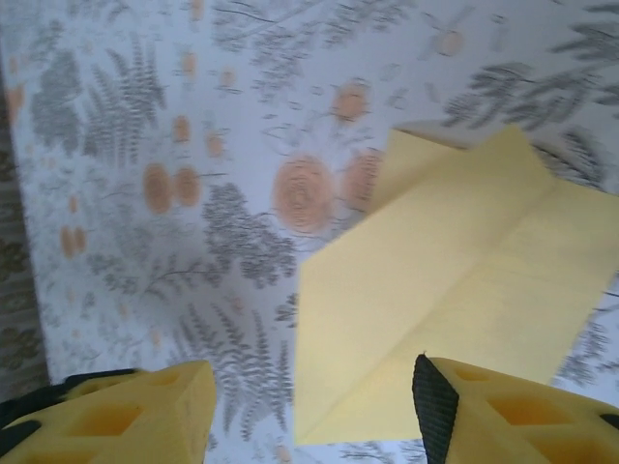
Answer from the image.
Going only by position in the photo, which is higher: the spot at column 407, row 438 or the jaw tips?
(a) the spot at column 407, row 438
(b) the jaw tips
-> b
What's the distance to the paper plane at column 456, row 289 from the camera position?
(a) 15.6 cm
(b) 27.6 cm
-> a
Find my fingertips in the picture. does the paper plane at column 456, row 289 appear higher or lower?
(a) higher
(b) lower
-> a
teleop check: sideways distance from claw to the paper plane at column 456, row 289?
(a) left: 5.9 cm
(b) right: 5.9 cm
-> b
